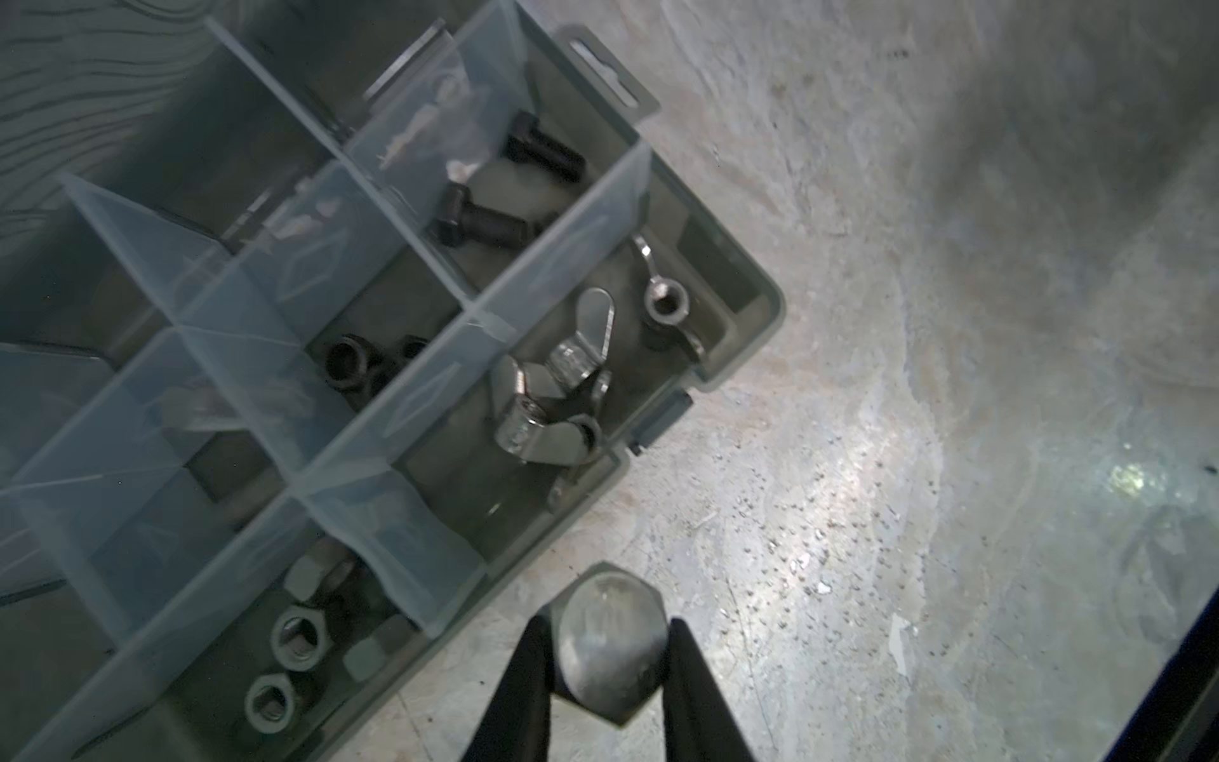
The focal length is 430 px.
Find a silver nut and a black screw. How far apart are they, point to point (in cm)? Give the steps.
Silver nut: at (302, 644), depth ≈ 17.7 cm
Black screw: at (531, 147), depth ≈ 17.4 cm
Offset in the image plane ≈ 21.4 cm
Depth offset = 17.7 - 17.4 = 0.3 cm
Total distance = √(offset in the image plane² + depth offset²) = √(21.4² + 0.3²) = 21.4 cm
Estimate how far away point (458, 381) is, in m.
0.166
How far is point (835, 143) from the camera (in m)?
0.182
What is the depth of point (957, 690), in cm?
17.0
